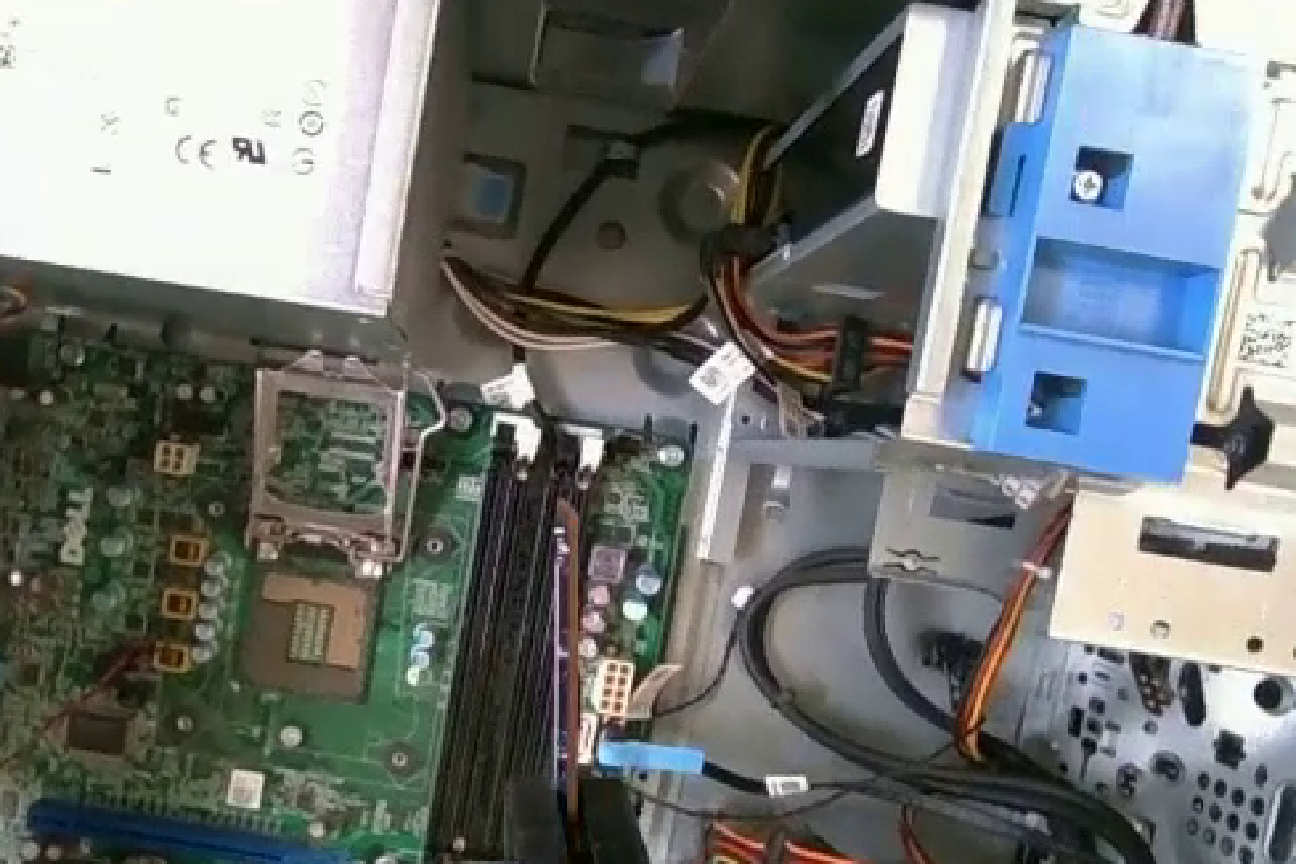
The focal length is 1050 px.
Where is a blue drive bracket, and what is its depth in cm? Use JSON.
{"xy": [1109, 229], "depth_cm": 19.8}
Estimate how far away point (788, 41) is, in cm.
25.0
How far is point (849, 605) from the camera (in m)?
0.38
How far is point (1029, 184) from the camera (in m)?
0.20
